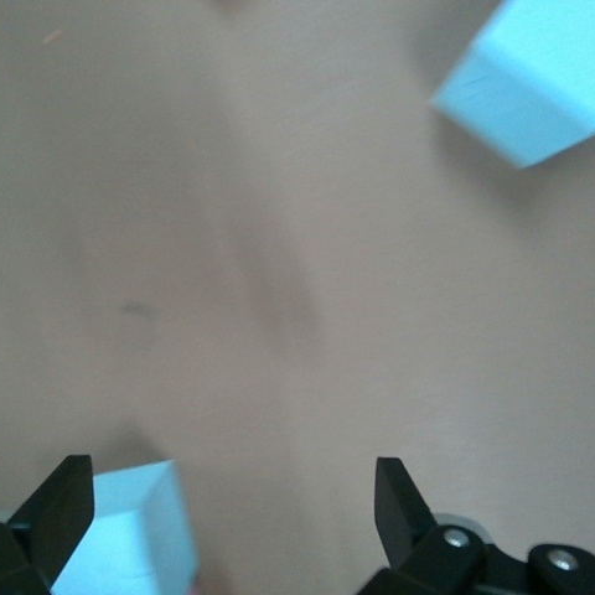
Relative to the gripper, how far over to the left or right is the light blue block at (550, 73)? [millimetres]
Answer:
right by 120 mm
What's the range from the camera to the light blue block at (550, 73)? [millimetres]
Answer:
approx. 183 mm
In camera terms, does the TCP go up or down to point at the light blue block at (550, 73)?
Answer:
up
